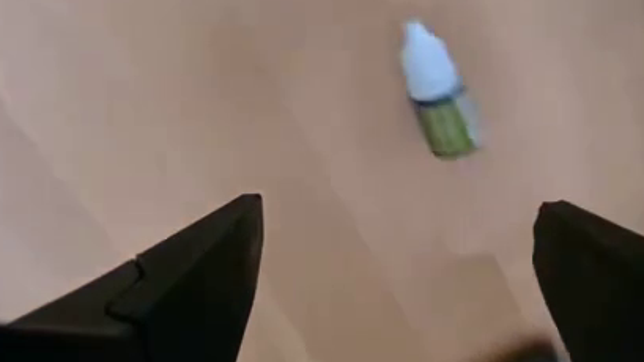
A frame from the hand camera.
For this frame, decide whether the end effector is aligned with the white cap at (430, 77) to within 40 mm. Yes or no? yes
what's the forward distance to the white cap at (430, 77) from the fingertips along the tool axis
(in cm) 6.9
